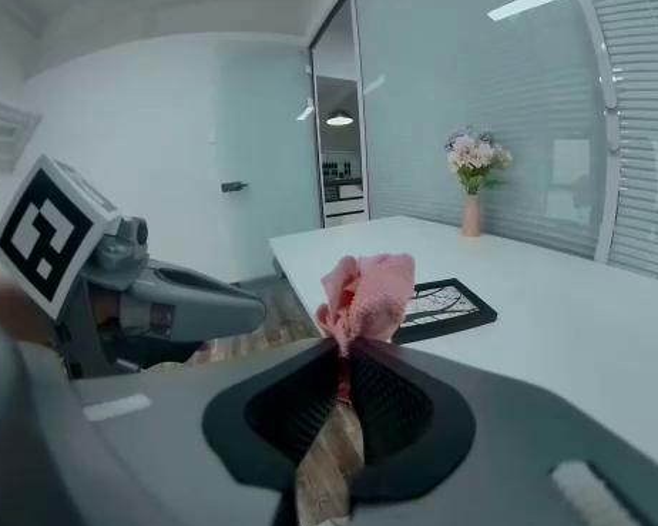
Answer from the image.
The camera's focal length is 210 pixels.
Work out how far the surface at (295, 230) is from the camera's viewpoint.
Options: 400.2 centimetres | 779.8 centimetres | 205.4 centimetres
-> 205.4 centimetres
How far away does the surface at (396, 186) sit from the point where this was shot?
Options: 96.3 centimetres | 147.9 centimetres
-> 96.3 centimetres
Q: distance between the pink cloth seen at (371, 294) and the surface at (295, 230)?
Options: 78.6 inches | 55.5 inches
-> 78.6 inches
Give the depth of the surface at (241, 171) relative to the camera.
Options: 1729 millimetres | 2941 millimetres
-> 1729 millimetres
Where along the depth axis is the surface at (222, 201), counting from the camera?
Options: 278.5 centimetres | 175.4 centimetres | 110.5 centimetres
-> 175.4 centimetres
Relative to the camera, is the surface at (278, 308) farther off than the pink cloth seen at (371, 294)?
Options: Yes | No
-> Yes
